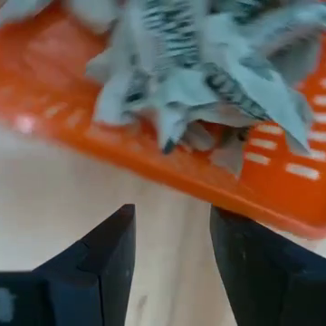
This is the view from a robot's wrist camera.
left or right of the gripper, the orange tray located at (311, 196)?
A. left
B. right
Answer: B
